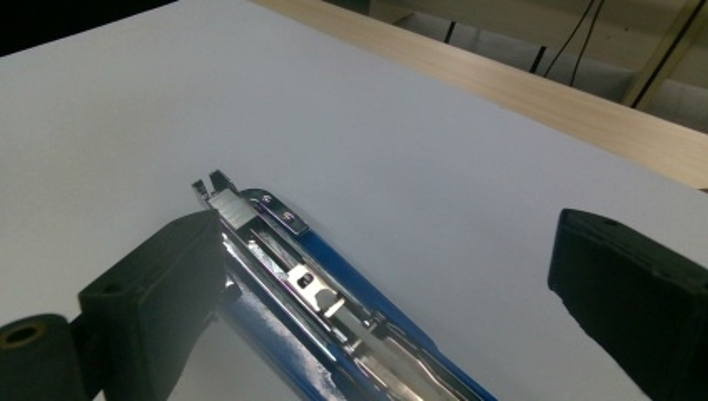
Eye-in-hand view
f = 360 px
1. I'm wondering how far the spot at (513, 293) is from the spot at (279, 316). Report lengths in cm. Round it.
I get 11 cm.
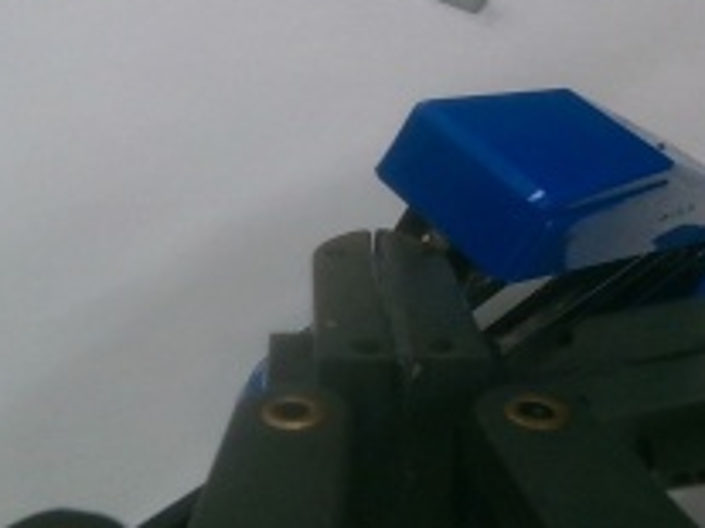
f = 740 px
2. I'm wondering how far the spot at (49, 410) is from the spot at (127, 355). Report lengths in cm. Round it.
I get 2 cm.
